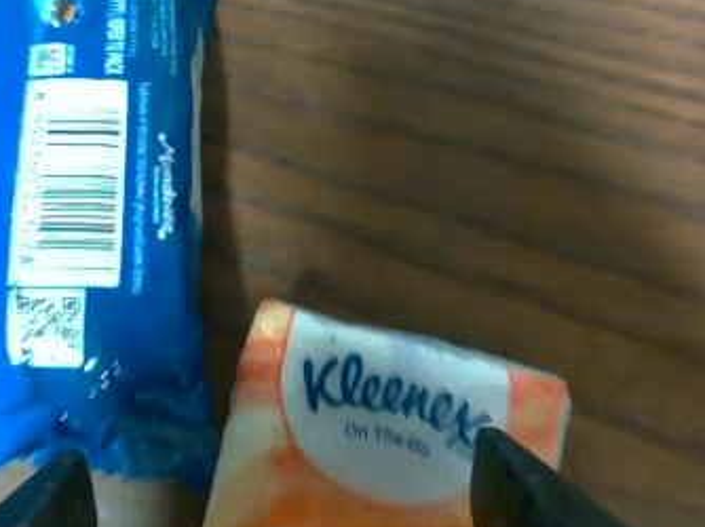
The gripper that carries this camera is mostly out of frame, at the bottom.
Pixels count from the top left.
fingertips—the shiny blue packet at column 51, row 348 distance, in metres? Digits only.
0.039

